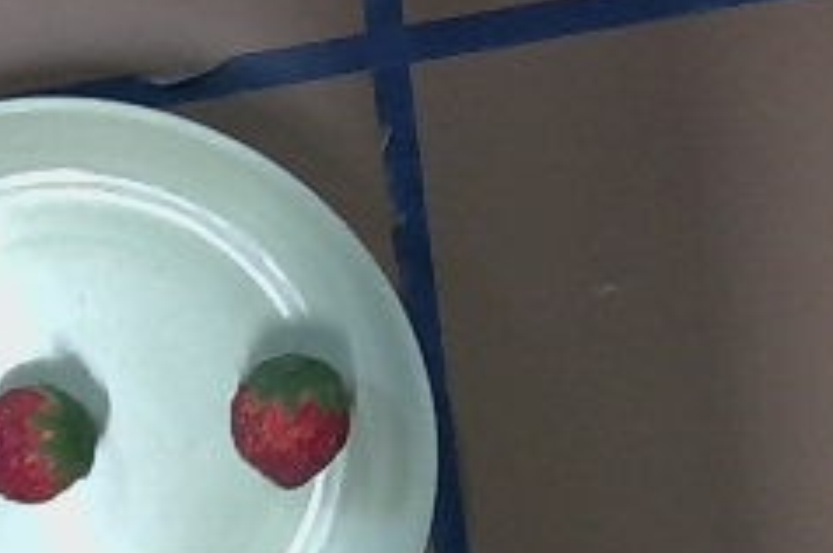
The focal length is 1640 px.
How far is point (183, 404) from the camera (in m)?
0.447
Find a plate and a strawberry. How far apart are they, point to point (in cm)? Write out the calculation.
Plate: pixel (103, 246), depth ≈ 43.1 cm
Strawberry: pixel (288, 404), depth ≈ 42.1 cm
Offset across the image ≈ 6.4 cm
Depth offset = 43.1 − 42.1 = 1.0 cm
Distance = √(offset across the image² + depth offset²) = √(6.4² + 1.0²) = 6.5 cm
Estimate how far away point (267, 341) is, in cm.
43.9
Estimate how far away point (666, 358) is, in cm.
44.7
